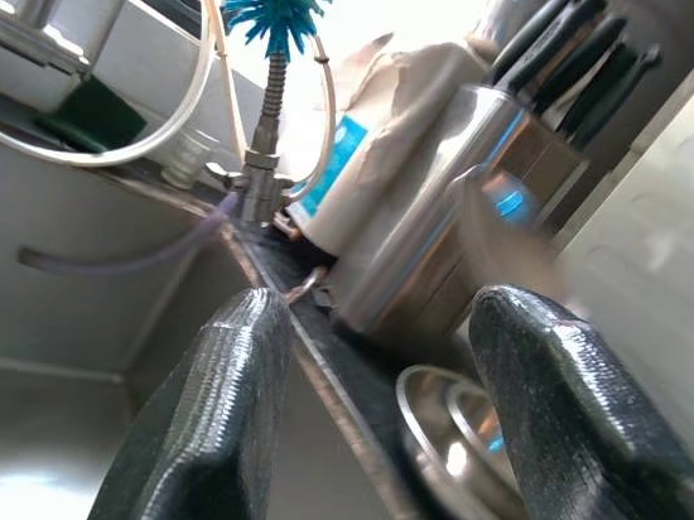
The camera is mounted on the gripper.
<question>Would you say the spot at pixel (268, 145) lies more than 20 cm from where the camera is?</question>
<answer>Yes.</answer>
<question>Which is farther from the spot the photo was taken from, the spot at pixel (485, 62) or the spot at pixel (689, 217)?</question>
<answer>The spot at pixel (689, 217) lies farther out.</answer>
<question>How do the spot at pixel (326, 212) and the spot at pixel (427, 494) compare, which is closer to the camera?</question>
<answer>Going with the spot at pixel (427, 494).</answer>
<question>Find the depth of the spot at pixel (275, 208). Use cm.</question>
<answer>Maybe 41 cm.</answer>
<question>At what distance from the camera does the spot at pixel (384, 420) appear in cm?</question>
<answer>It's about 34 cm away.</answer>
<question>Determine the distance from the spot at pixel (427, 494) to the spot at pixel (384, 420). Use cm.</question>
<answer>Roughly 7 cm in a straight line.</answer>
